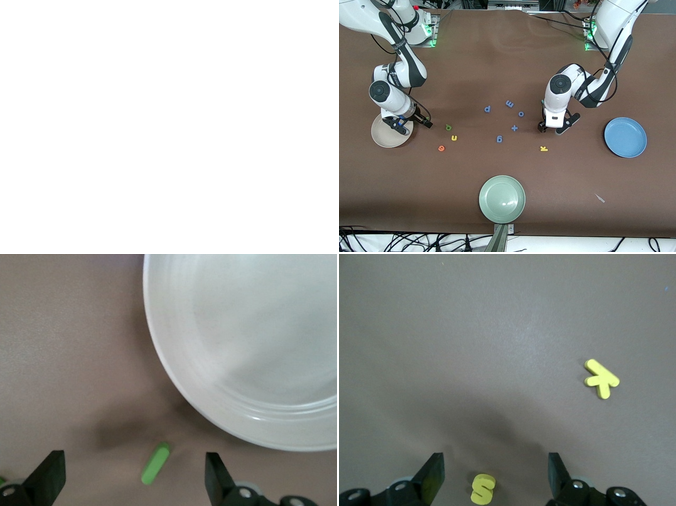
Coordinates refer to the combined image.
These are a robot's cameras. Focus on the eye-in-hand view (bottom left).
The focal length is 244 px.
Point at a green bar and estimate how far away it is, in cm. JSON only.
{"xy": [156, 463], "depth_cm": 17.3}
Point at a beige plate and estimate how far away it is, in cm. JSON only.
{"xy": [170, 369], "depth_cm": 13.9}
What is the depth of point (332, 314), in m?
0.153
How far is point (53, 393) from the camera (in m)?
0.168
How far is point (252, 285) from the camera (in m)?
0.149
